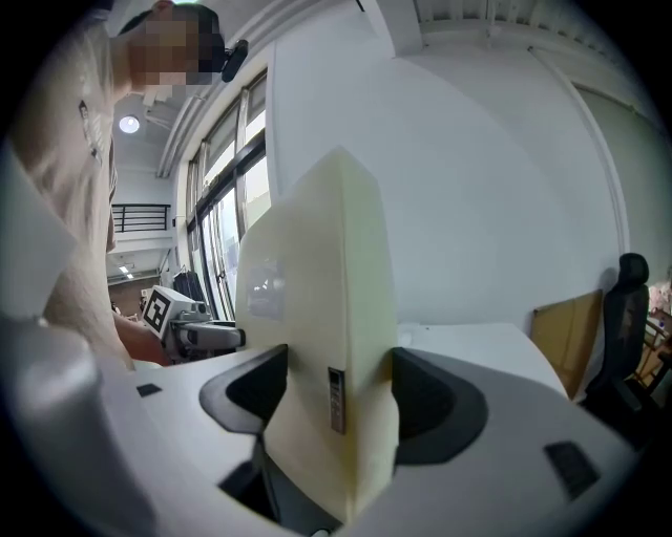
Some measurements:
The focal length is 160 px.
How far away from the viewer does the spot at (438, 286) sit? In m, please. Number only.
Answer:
0.648
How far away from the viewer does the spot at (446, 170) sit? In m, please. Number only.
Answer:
0.567
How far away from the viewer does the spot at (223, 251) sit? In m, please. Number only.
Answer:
2.035
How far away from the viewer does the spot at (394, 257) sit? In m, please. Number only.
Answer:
0.739
